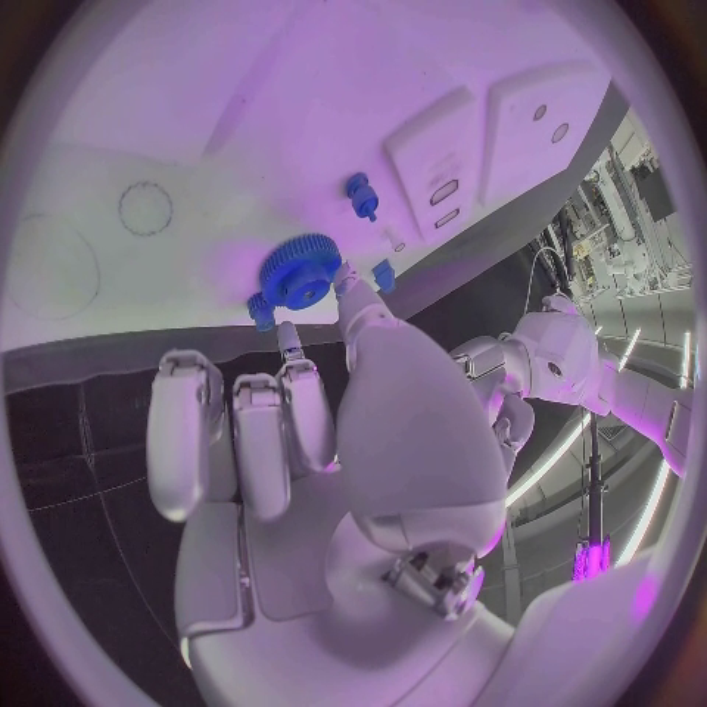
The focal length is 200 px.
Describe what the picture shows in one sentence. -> A pale robotic hand reaches toward a large blue gear on a white table, with smaller blue parts nearby and another robot arm in the background on the right.
distance from camera to pixel x=246, y=302? -> The distance between the camera and pixel x=246, y=302 comes out to 14.3 centimetres.
Seen from the camera, which is farther off, pixel x=173, y=336 or pixel x=452, y=246? -> Of pixel x=173, y=336 and pixel x=452, y=246, the more remote from the camera is pixel x=452, y=246.
is the camera less than 6 centimetres away from pixel x=196, y=301
Yes or no? -> No
What's the distance to the gear at x=301, y=271 from the camera position? -> The camera depth at the gear at x=301, y=271 is 11.8 centimetres.
